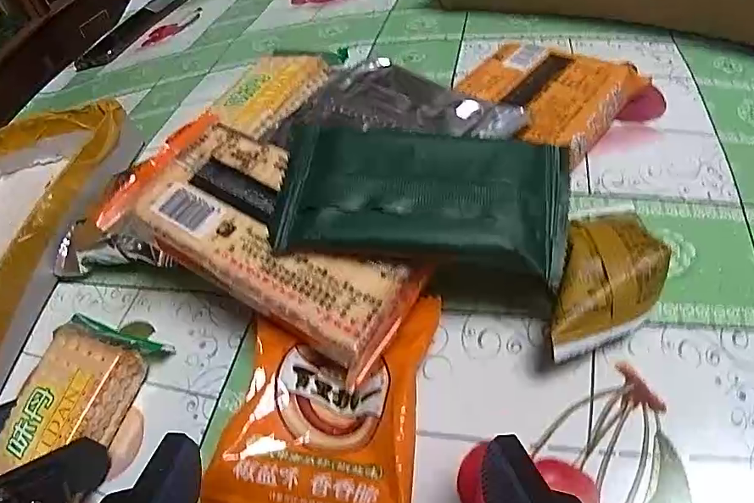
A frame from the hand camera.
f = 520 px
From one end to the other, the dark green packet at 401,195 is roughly 95 mm.
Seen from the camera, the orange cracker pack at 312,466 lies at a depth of 145 mm.
